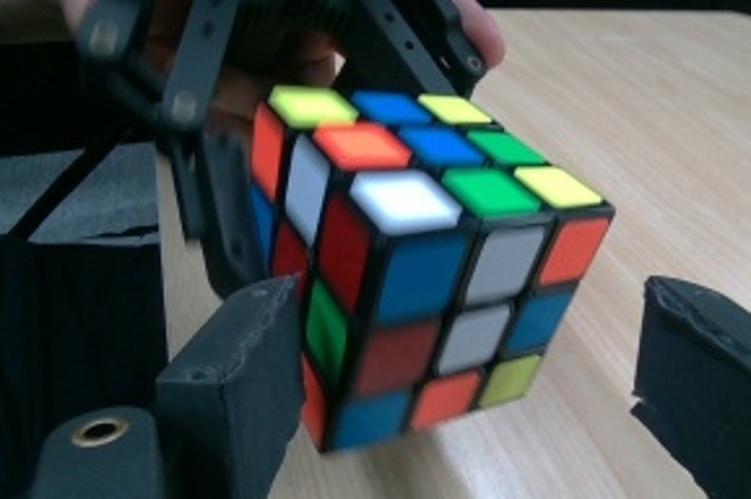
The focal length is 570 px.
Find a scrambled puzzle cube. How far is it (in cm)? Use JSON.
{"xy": [432, 230], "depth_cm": 9.1}
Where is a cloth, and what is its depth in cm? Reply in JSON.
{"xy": [22, 328], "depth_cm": 26.4}
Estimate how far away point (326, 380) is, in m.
0.108
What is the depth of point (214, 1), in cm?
14.1
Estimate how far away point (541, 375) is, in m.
0.192
